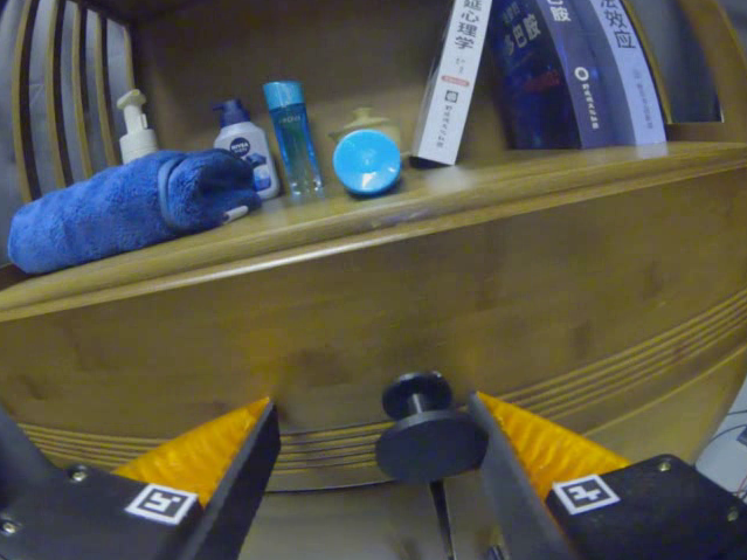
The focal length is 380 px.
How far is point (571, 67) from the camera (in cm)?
23.9
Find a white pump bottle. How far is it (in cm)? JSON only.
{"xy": [136, 129], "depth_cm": 35.0}
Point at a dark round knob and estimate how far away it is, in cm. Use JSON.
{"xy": [427, 429], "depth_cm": 11.5}
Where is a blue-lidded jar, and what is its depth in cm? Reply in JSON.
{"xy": [366, 159], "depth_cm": 16.7}
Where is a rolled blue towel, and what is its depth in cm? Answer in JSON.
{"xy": [128, 209], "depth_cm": 18.3}
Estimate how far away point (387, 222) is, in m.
0.139
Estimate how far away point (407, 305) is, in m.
0.142
